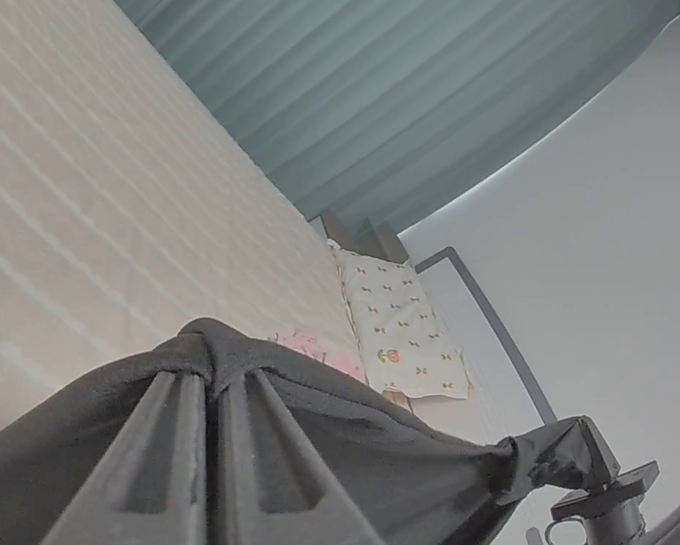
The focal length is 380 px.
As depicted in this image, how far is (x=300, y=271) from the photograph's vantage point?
1.20m

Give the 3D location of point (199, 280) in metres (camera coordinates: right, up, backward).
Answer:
(-0.244, -0.022, -0.656)

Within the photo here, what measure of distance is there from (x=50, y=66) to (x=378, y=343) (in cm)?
122.8

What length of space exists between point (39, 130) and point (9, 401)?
1.272 ft

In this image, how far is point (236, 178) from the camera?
1.10 meters

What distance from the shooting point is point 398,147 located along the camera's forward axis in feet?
6.07

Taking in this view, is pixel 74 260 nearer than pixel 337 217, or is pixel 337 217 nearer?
pixel 74 260

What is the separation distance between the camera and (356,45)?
1479 millimetres

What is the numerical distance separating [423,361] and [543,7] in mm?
1659

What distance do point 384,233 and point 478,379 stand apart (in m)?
0.93

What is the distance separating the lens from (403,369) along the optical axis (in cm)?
131.8

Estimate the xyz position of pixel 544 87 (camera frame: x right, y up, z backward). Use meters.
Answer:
(1.112, 0.857, -1.807)

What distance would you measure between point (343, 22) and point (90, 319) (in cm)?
152.5

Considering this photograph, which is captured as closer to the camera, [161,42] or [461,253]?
[161,42]

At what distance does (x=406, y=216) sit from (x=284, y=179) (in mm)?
713

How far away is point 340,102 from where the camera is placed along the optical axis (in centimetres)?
163.0

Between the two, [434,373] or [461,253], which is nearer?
[434,373]

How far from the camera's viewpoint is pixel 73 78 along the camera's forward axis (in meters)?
0.53

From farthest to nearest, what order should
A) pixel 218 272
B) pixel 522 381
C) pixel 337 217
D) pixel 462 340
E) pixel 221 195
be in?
pixel 337 217 > pixel 462 340 > pixel 522 381 > pixel 221 195 > pixel 218 272

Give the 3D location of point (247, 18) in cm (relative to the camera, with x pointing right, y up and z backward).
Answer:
(-32.5, 102.1, -129.6)

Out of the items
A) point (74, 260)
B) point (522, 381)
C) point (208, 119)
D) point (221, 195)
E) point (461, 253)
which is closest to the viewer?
point (74, 260)

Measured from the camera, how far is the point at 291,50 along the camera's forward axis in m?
1.43

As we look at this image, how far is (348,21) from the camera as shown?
140.2 centimetres
